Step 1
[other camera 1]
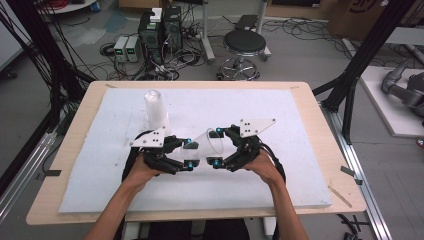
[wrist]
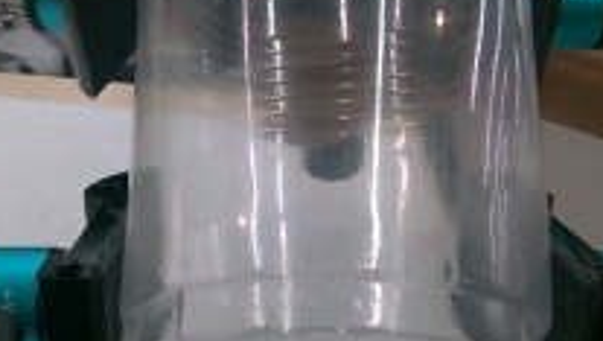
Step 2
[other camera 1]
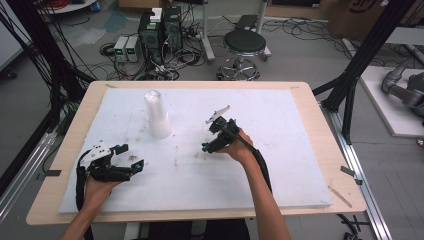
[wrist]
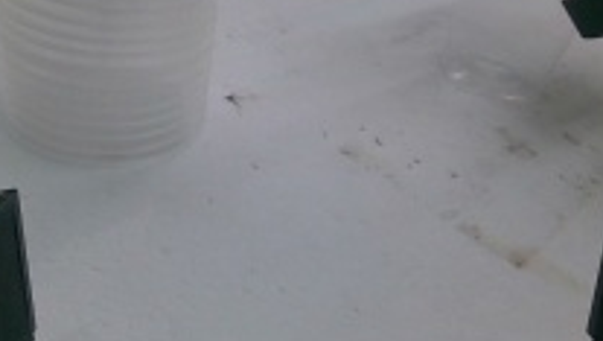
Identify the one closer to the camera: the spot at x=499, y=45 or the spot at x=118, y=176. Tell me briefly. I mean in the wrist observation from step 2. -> The spot at x=118, y=176, I think.
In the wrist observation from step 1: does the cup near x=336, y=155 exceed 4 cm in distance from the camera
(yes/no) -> Yes
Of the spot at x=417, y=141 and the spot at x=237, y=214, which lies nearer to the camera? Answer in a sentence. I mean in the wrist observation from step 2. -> It's the spot at x=237, y=214.
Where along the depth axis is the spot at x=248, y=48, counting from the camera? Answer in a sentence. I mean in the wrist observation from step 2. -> The spot at x=248, y=48 sits about 29.1 cm away.
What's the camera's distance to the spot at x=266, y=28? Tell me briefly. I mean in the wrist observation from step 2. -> Looks like 31.3 cm.
